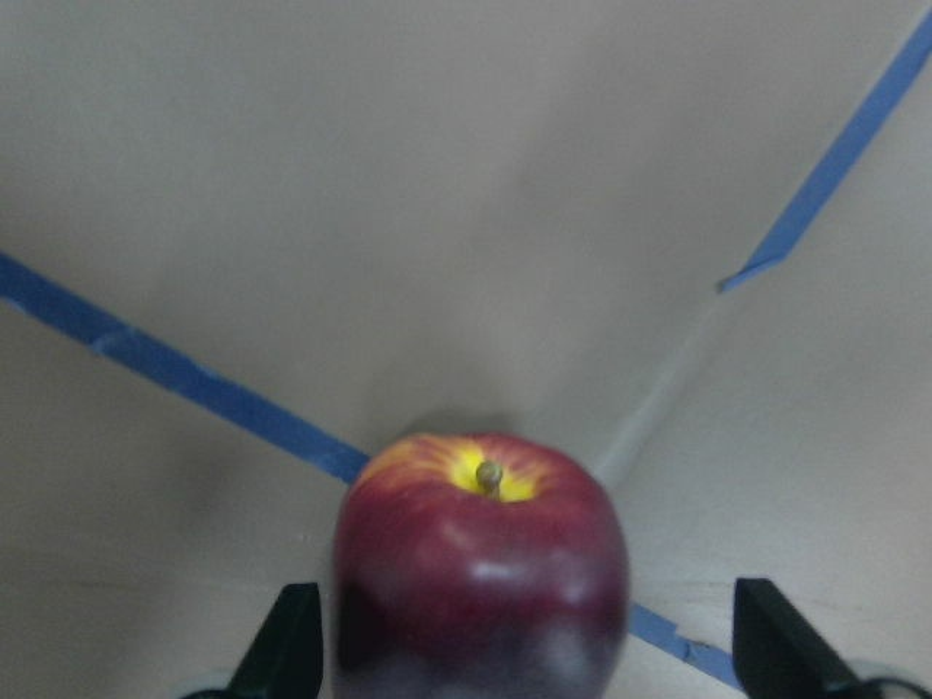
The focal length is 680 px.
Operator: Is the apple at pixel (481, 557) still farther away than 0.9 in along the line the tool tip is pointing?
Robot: No
